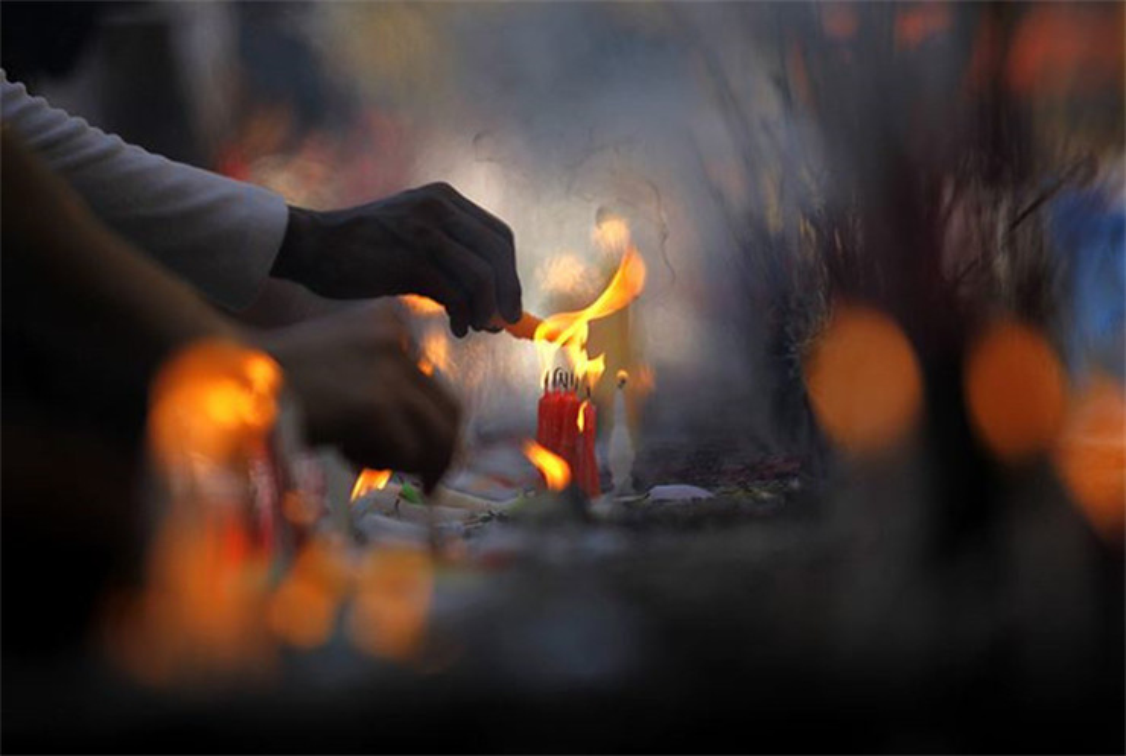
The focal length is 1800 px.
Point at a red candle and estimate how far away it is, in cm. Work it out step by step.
Position in the image: (589, 452)
Edge pixels: (588, 400), (591, 498)
Span in pixels = sqrt((591 - 588)^2 + (498 - 400)^2) = 98 px
Actual span: about 5.0 cm
Depth = focal length * actual span / span in pixels = 1800 * 5.0 / 98 = 91.8 cm
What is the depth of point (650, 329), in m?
0.917
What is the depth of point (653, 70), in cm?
89.9
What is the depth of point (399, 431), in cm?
70.4
